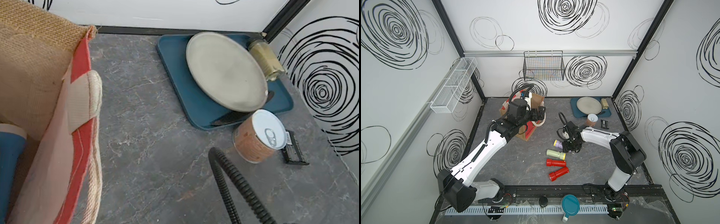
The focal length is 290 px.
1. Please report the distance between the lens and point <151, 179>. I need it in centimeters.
46.6
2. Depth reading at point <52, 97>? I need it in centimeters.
29.8
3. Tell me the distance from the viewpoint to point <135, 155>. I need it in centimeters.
47.2
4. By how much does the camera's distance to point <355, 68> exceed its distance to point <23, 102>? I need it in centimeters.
40.4
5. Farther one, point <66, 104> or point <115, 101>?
point <115, 101>
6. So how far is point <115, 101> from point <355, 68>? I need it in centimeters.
56.6
